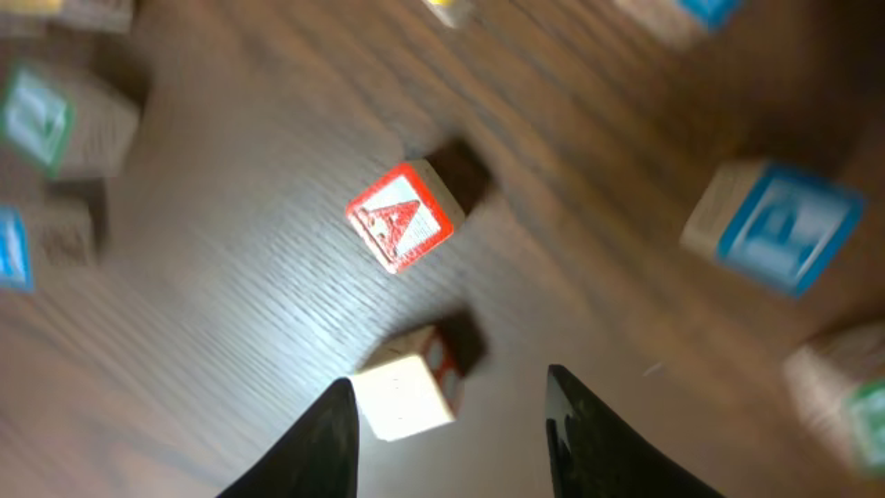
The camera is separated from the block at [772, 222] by 13.0 cm.
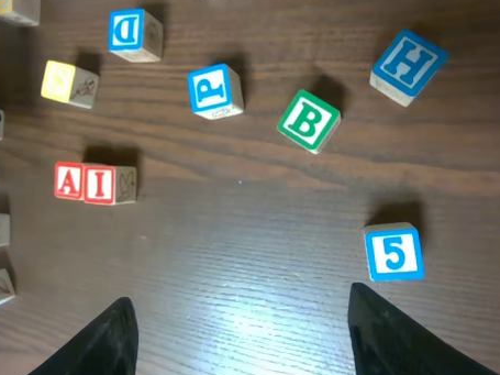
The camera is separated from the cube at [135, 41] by 26.4 cm.
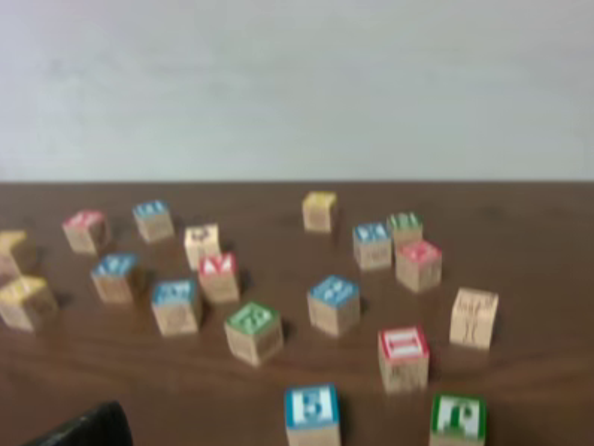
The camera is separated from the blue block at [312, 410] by 28.0 cm.
